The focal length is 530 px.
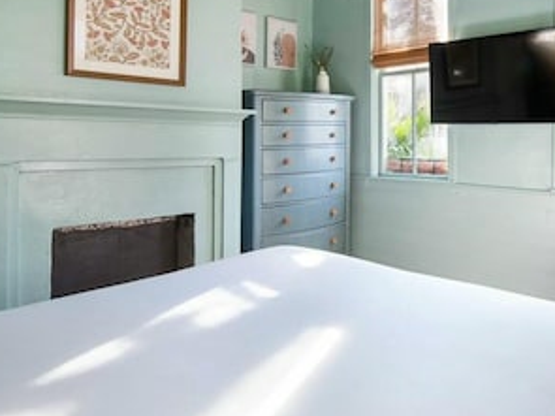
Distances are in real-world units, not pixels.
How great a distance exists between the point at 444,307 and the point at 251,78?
3.15m

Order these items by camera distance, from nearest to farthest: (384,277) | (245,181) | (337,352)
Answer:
(337,352) < (384,277) < (245,181)

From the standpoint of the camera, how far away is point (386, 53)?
3906 mm

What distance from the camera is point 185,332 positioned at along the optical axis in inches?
56.4

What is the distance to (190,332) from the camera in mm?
1433

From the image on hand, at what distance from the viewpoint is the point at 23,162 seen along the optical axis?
2.90m

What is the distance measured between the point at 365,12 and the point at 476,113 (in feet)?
4.53

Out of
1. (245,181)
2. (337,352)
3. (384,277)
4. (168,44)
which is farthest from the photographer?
(245,181)

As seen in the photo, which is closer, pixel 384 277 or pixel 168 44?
pixel 384 277

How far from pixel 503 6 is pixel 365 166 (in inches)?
63.3

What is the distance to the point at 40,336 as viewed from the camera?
1.49 metres

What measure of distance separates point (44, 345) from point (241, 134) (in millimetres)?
2465

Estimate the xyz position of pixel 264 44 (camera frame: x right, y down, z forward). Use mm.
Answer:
(-78, -1319, 4301)

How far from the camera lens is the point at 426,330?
1326mm

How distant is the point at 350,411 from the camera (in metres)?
0.96

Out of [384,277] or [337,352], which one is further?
[384,277]

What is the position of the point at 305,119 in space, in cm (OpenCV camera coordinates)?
(23, -65, 390)

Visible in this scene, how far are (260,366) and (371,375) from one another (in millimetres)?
241

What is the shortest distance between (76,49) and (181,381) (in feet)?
7.67

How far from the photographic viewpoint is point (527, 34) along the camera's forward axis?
2.92 m

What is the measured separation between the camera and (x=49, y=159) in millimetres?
2970

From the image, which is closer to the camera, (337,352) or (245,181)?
(337,352)

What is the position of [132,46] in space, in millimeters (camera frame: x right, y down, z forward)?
(-771, -914, 3162)
